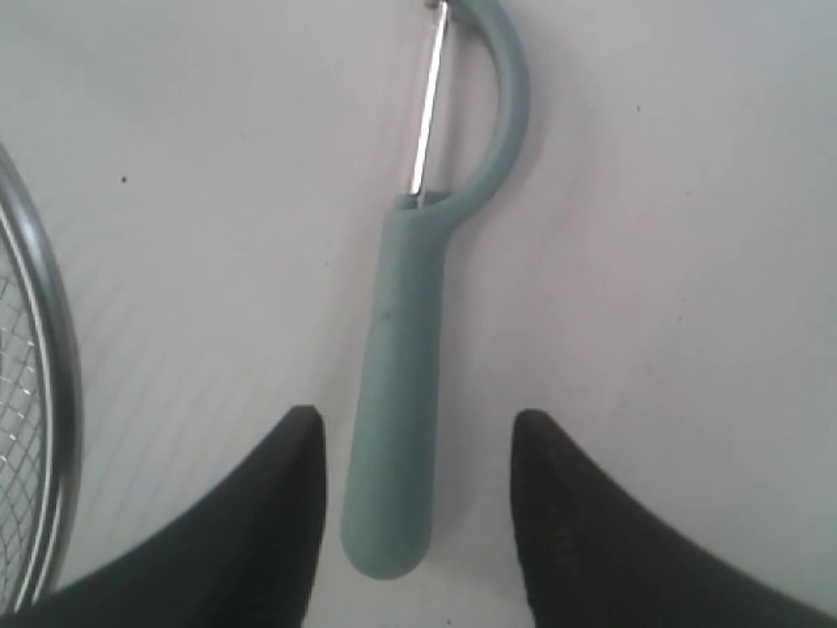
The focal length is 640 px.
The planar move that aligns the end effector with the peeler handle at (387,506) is 0.3 inches left and 1.5 inches down.
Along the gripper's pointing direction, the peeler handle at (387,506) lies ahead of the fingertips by 1.4 inches.
